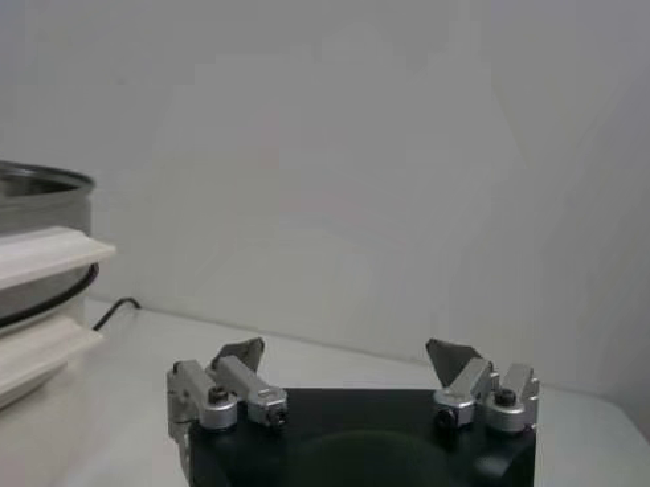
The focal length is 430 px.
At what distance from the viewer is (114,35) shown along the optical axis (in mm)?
594

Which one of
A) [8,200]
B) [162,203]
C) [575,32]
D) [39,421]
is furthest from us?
[162,203]

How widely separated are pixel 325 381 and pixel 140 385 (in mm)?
203

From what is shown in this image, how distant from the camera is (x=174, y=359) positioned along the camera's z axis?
521 mm

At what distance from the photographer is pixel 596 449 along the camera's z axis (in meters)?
0.436

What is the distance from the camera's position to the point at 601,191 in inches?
19.12

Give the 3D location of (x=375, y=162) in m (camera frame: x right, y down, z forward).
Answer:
(0.062, -0.101, 0.538)

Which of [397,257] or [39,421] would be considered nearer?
[39,421]

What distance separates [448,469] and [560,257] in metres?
0.459

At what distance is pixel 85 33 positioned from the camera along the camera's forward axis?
1.980 ft

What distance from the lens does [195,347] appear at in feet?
1.819

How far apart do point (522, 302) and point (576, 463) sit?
183 mm

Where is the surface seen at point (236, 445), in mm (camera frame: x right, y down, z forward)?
(-27, 61, 131)

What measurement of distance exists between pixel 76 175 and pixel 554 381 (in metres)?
0.581

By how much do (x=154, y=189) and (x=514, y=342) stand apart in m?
0.527

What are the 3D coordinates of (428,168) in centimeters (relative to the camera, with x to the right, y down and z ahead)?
(12.5, -9.0, 52.4)

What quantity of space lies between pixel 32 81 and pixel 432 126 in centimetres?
58.1

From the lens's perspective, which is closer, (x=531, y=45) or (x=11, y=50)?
(x=531, y=45)

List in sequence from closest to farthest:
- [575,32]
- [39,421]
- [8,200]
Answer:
[8,200], [39,421], [575,32]

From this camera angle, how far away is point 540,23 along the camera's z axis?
1.536 ft

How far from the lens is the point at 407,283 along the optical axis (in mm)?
557

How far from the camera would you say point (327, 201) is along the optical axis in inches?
22.10

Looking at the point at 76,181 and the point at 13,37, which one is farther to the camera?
the point at 13,37
